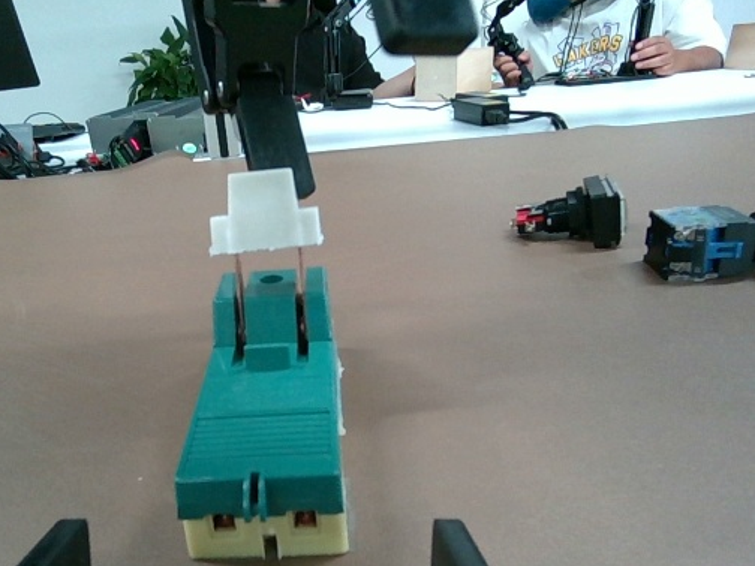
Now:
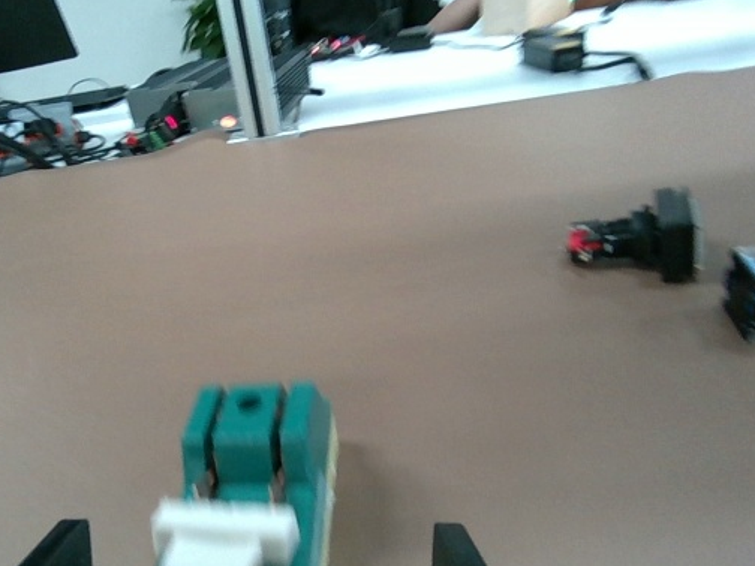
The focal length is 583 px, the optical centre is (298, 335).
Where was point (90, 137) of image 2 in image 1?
[50, 157]
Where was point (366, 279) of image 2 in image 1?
[339, 249]
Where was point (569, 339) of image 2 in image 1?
[524, 282]
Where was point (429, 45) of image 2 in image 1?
[370, 105]
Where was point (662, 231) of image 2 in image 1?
[594, 201]
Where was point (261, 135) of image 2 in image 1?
[224, 156]
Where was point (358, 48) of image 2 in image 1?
[305, 104]
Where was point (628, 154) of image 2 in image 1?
[554, 173]
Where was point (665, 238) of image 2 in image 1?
[596, 207]
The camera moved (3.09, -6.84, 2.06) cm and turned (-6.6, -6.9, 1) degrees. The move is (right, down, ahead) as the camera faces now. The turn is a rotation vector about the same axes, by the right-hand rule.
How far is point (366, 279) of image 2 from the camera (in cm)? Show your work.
Match in image 1: (339, 249)
Lens distortion: small
Without the rotation = (339, 249) rotated by (6.6, 6.9, -1) degrees = (410, 175)
Parallax in y = 175 − 279 = -104 px
Pixels from centre = 175 − 335 = -160 px
Depth = (focal length × move down − pixels from centre × move ahead) ÷ parallax = (583 × (-6.84) − (-160) × 2.06) ÷ (-104) = (-3987.72 − (-329.6)) ÷ (-104) = -3658.12 ÷ (-104) = 35.2 cm
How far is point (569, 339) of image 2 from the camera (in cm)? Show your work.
Match in image 1: (524, 282)
Lens distortion: small
Without the rotation = (524, 282) rotated by (6.6, 6.9, -1) degrees = (613, 203)
Parallax in y = 203 − 339 = -136 px
Pixels from centre = 203 − 335 = -132 px
Depth = (focal length × move down − pixels from centre × move ahead) ÷ parallax = (583 × (-6.84) − (-132) × 2.06) ÷ (-136) = (-3987.72 − (-271.92)) ÷ (-136) = -3715.8 ÷ (-136) = 27.3 cm
